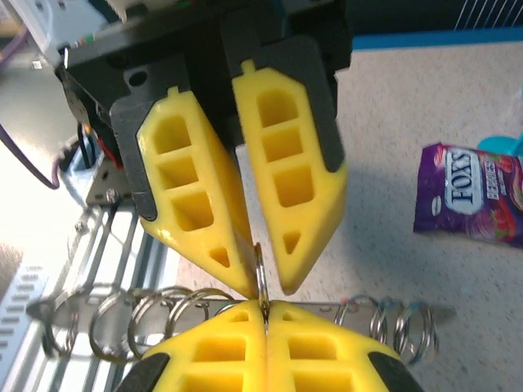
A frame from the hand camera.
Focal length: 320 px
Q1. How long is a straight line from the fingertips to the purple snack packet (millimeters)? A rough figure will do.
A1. ~334 mm

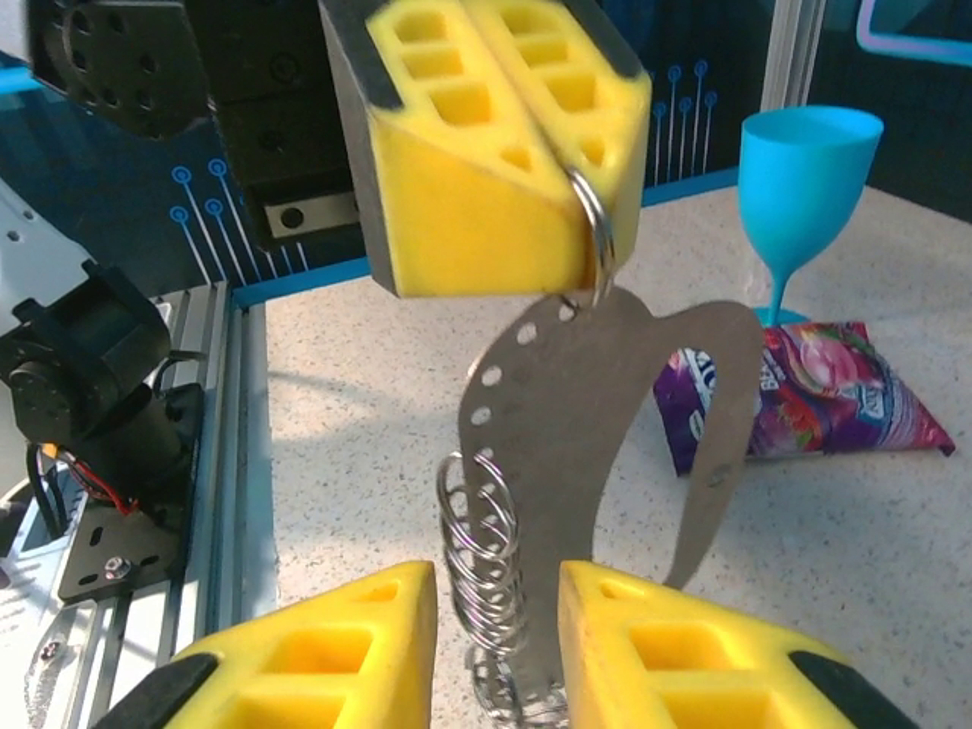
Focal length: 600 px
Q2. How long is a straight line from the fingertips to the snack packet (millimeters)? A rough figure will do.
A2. ~359 mm

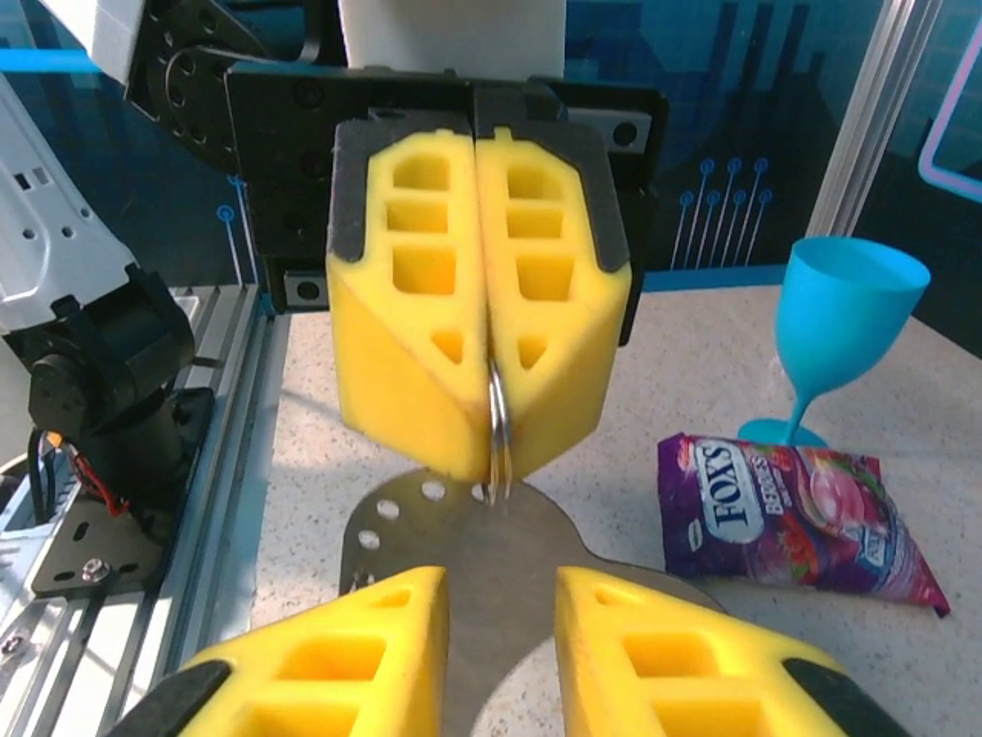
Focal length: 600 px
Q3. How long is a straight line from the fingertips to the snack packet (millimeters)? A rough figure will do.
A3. ~351 mm

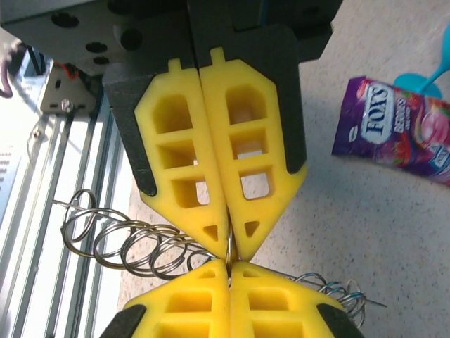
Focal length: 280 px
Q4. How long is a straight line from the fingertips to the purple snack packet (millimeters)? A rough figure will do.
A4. ~343 mm

